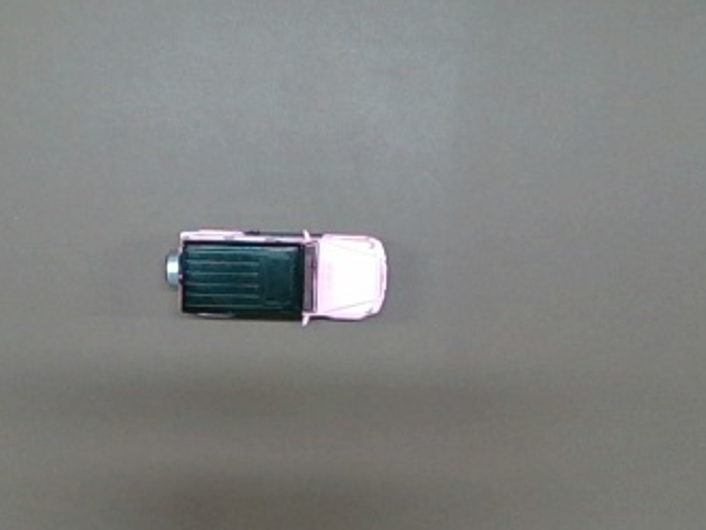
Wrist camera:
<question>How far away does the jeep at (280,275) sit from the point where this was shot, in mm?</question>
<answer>Its depth is about 476 mm.</answer>
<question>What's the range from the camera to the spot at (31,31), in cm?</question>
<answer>It's about 50.7 cm away.</answer>
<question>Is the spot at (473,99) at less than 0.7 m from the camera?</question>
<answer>Yes.</answer>
